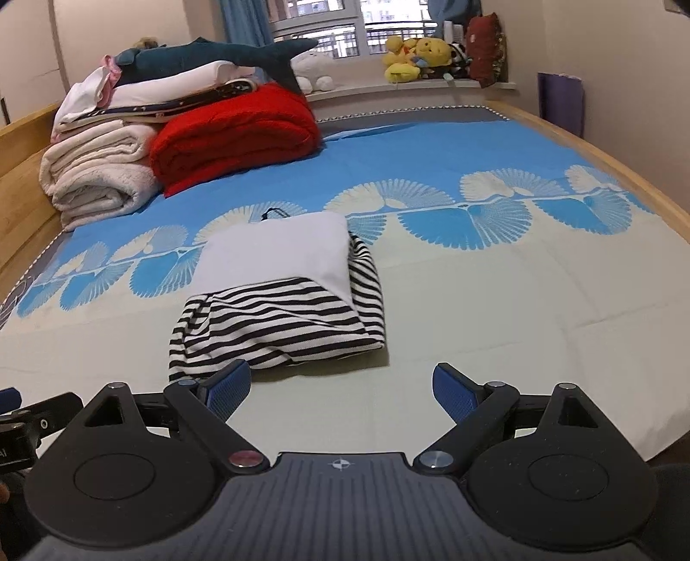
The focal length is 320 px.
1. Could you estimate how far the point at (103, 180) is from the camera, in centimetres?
The depth is 87.7 centimetres.
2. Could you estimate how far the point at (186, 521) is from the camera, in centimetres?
The depth is 3.8 centimetres.
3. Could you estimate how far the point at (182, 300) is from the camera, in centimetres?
The depth is 51.9 centimetres.
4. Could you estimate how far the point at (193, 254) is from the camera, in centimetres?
The depth is 63.8 centimetres.
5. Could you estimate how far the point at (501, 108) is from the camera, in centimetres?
The depth is 113.7 centimetres.
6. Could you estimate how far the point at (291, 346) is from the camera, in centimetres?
The depth is 34.4 centimetres.
